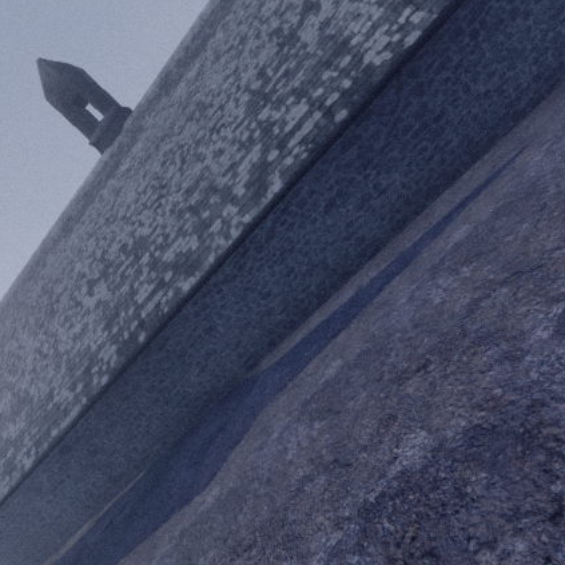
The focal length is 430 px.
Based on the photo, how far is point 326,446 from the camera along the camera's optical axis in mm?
5930

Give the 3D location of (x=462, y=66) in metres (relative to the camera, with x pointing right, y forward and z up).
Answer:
(3.86, 10.02, 4.63)

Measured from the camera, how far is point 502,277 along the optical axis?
5845mm

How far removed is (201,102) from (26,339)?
11575 mm

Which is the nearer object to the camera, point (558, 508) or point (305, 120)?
point (558, 508)

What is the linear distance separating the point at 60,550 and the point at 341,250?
48.5ft

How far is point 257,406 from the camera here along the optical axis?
955cm

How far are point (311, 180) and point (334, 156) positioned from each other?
29.7 inches

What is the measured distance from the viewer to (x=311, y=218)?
11073mm

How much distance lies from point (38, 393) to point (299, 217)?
1163 centimetres

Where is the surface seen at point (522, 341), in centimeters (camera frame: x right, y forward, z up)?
(248, 459, -63)

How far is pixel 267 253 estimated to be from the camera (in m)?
11.4

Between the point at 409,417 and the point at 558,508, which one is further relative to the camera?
the point at 409,417

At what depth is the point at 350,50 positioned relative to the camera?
35.6 ft

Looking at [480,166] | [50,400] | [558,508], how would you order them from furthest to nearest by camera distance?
1. [50,400]
2. [480,166]
3. [558,508]

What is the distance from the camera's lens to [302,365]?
9276 mm

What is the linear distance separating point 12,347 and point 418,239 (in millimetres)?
16715

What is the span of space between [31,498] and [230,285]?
11259 mm

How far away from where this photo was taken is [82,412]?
12.9 meters

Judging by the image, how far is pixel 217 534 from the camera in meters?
6.40

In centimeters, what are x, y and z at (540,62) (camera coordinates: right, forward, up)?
(542, 992, 461)

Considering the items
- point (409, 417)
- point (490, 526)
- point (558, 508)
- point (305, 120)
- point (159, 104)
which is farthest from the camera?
point (159, 104)

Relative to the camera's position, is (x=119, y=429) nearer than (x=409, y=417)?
No
